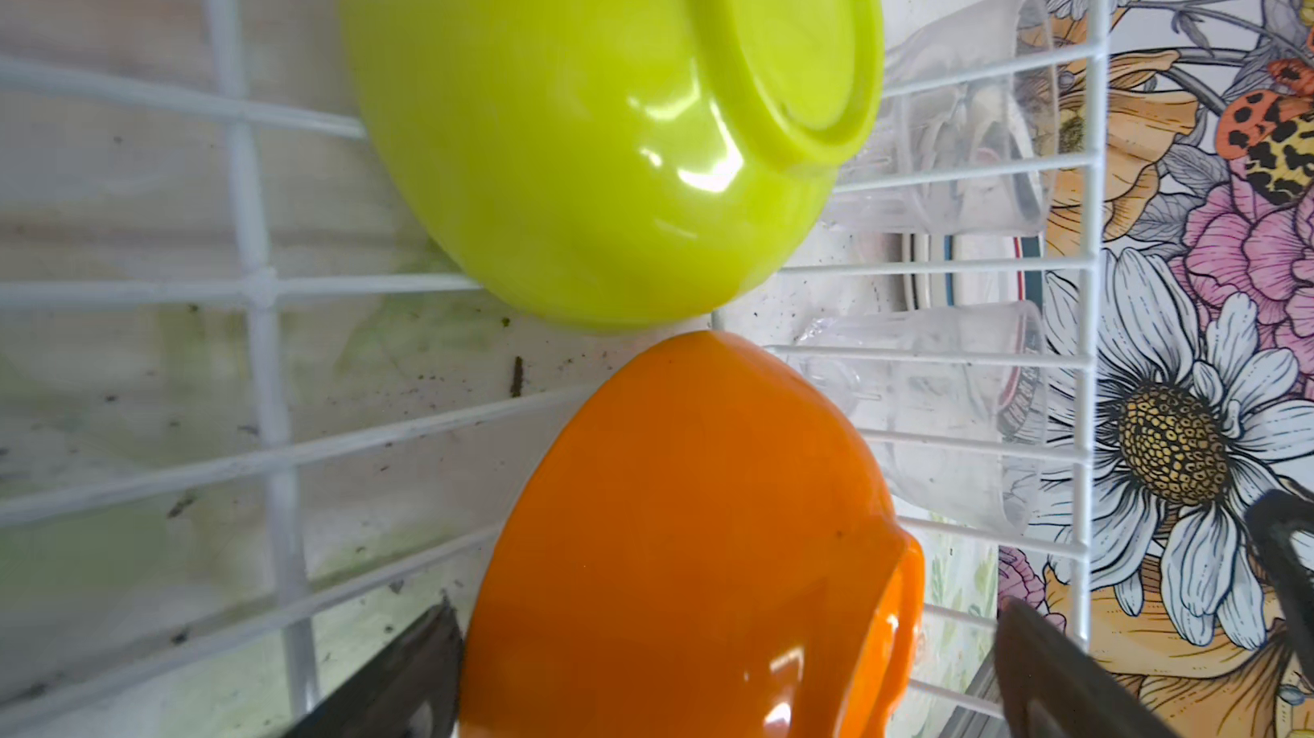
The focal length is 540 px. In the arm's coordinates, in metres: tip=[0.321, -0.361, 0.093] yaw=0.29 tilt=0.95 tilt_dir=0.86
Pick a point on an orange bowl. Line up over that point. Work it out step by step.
Orange bowl: at (690, 575)
Going straight down, the gripper lands at: (727, 643)
Gap right in the image ≈ -0.010 m
Gap up in the image ≈ 0.015 m
Image right, in the arm's axes = (cos(yaw), sin(yaw)) = (cos(0.29), sin(0.29)) = (0.958, 0.286)
Image up, in the arm's axes = (-sin(yaw), cos(yaw)) = (-0.286, 0.958)
Move = gap right * image right + gap up * image up = -0.010 * (0.958, 0.286) + 0.015 * (-0.286, 0.958) = (-0.014, 0.012) m
Goal = tip + move = (0.321, -0.361) + (-0.014, 0.012) = (0.307, -0.349) m
Distance to move = sqrt((-0.014)^2 + 0.012^2) = 0.018 m
Already lined up (within 0.02 m)? 0.018 < 0.02, so yes
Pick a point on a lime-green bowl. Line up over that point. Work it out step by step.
Lime-green bowl: at (598, 99)
Going straight down, the gripper lands at: (727, 643)
Gap right in the image ≈ -0.021 m
Gap up in the image ≈ 0.083 m
Image right, in the arm's axes = (cos(yaw), sin(yaw)) = (cos(0.29), sin(0.29)) = (0.958, 0.286)
Image up, in the arm's axes = (-sin(yaw), cos(yaw)) = (-0.286, 0.958)
Move = gap right * image right + gap up * image up = -0.021 * (0.958, 0.286) + 0.083 * (-0.286, 0.958) = (-0.044, 0.074) m
Goal = tip + move = (0.321, -0.361) + (-0.044, 0.074) = (0.277, -0.287) m
Distance to move = sqrt((-0.044)^2 + 0.074^2) = 0.086 m
Already lined up (within 0.02 m)? 0.086 >= 0.02, so no
